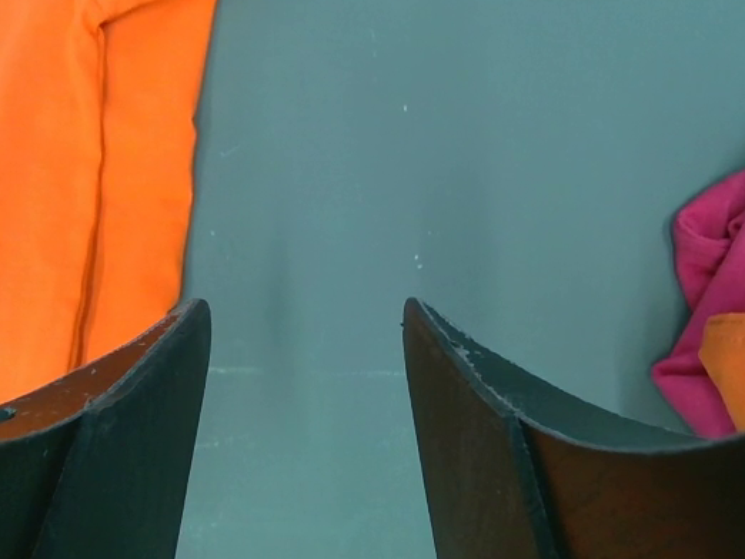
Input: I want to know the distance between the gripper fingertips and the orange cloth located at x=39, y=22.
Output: 9.8 inches
